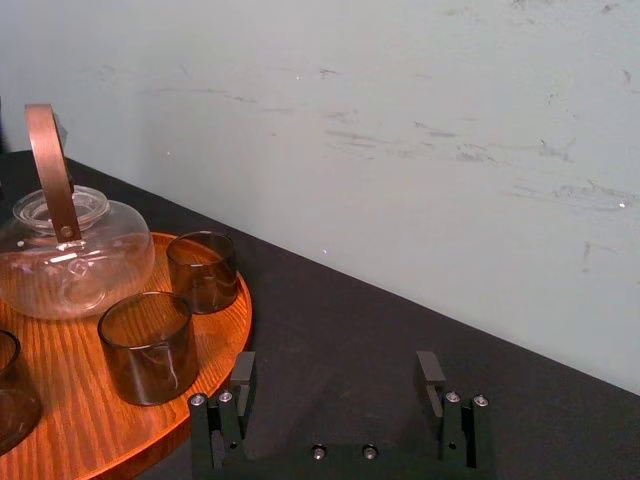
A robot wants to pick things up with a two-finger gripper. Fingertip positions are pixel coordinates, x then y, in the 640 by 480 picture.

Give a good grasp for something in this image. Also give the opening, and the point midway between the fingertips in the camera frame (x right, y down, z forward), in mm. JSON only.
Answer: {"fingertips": [[88, 363], [207, 333]], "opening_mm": 87, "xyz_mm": [-133, 79, 305]}

